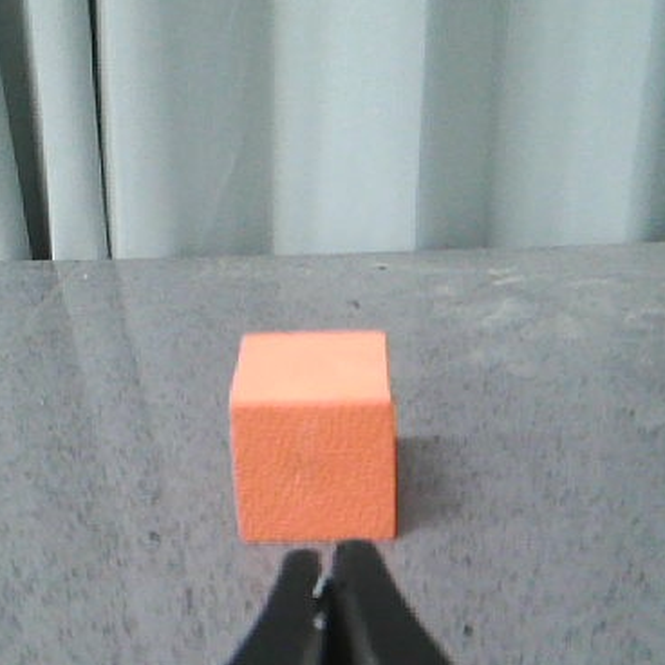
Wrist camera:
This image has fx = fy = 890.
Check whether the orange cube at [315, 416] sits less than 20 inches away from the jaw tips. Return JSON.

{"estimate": true}

